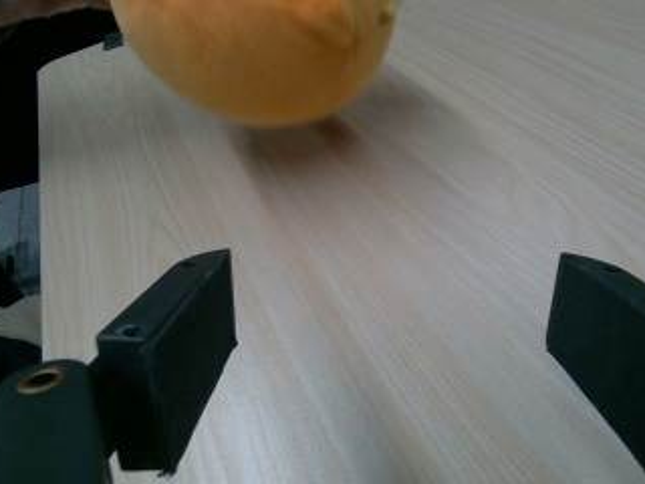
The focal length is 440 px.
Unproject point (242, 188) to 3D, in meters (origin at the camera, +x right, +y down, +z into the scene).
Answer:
(-0.049, -0.033, 0.275)

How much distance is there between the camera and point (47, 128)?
0.393 meters

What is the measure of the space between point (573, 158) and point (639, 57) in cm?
11.8

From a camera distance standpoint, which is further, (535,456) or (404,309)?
(404,309)

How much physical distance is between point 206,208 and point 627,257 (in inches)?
8.76

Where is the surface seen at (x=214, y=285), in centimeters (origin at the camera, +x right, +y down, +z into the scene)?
(-2.1, 0.9, 8.8)

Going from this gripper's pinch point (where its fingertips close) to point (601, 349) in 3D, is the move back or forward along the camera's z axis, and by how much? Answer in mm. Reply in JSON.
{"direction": "back", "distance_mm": 32}

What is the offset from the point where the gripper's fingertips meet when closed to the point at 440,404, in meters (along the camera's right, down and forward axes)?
(0.028, 0.054, 0.049)

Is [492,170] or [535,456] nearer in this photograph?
[535,456]

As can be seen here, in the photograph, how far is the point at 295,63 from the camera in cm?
20.7

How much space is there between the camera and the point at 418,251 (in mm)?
212

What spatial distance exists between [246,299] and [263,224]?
0.050m

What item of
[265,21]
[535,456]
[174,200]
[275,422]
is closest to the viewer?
[535,456]

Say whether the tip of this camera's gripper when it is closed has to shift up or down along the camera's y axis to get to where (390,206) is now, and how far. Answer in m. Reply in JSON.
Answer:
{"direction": "up", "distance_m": 0.026}

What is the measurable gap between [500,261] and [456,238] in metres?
0.024

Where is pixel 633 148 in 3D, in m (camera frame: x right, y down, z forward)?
(0.167, -0.050, 0.224)

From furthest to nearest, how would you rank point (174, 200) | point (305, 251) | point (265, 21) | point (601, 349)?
point (174, 200) → point (305, 251) → point (265, 21) → point (601, 349)

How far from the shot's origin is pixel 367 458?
15.5 centimetres

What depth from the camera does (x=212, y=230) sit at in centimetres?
25.5

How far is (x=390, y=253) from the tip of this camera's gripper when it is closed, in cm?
10.4

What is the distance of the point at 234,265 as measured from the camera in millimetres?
233

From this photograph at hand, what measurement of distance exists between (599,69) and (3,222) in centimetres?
184.4

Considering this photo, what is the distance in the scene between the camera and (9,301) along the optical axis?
0.477 metres

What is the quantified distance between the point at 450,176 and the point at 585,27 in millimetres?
194

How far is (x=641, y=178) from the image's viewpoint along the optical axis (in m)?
0.209

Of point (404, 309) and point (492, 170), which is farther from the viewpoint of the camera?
point (492, 170)

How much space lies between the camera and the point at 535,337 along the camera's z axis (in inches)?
6.65
